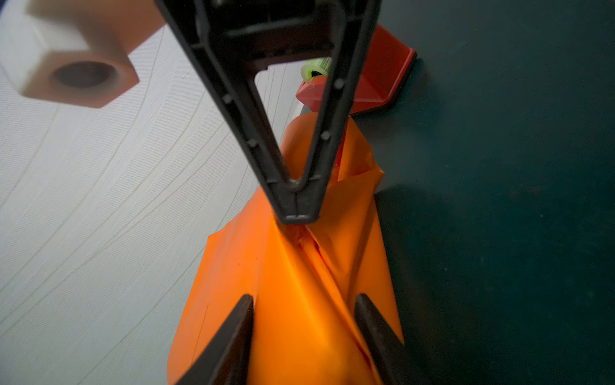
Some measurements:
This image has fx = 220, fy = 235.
### is the camera less than 0.07 metres away from the spot at x=483, y=76
no

### Estimate the distance from the camera to the spot at x=322, y=165.
It's about 0.078 metres away.

### Tell me how far it is between the spot at x=531, y=81 and the spot at x=483, y=76.
Just about 0.031 metres.

### Is the separation between the spot at x=339, y=119 and the camera under 0.097 metres?
yes

### whats closer to the camera the spot at x=156, y=100 or the spot at x=83, y=263
the spot at x=83, y=263

